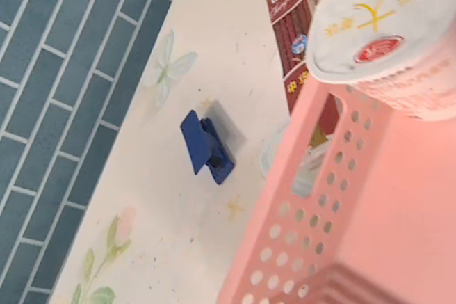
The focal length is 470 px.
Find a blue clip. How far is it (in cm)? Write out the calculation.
Position in the image: (207, 151)
Endpoints: (187, 115), (221, 183)
Apparent size = √((221 − 187)² + (183 − 115)²) = 76 px
Physical size ≈ 7.9 cm
Depth = focal length × physical size ÷ apparent size = 470 × 7.9 ÷ 76 = 48.9 cm
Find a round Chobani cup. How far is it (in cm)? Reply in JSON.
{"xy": [393, 41], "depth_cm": 25.7}
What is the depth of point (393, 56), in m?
0.253
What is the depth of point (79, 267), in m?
0.612
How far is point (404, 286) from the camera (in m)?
0.303
